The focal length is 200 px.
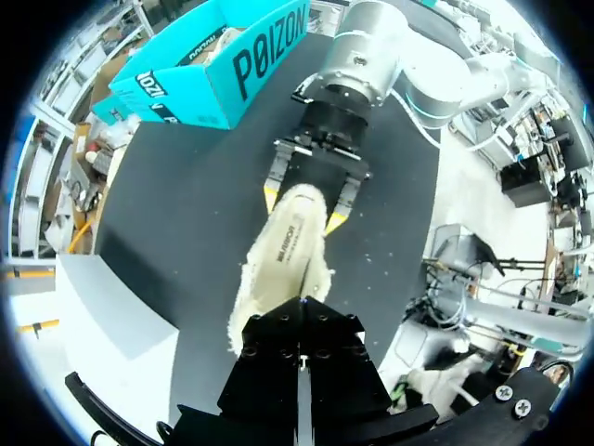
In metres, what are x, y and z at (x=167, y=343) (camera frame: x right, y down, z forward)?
(-0.235, 0.199, 0.237)

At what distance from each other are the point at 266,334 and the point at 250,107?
367mm

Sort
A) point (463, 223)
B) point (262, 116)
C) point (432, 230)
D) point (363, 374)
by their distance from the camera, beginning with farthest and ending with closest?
point (463, 223) → point (432, 230) → point (262, 116) → point (363, 374)

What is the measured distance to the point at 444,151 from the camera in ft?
4.01

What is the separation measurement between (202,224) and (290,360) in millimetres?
274

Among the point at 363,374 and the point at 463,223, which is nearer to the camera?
the point at 363,374

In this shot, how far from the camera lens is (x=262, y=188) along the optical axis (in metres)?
0.30

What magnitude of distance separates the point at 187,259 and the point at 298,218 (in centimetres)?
19.2

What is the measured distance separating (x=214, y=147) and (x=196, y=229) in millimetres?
144

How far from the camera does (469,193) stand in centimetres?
121.9

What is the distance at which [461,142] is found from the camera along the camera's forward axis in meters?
1.19

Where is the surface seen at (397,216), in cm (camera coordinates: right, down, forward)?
(16.6, -2.1, 31.6)

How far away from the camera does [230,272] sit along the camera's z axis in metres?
0.28

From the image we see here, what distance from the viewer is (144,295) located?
10.13 inches

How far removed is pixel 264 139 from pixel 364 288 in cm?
29.7

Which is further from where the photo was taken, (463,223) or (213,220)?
(463,223)

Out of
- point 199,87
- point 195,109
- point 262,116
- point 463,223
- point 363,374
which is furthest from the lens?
point 463,223

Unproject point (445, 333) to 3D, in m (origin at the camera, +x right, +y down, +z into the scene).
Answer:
(0.762, 0.558, 0.734)

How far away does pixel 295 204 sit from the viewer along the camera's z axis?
256 mm

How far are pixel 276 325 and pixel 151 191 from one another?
346mm

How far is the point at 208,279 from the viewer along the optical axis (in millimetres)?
276

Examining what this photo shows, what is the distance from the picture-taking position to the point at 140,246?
265mm
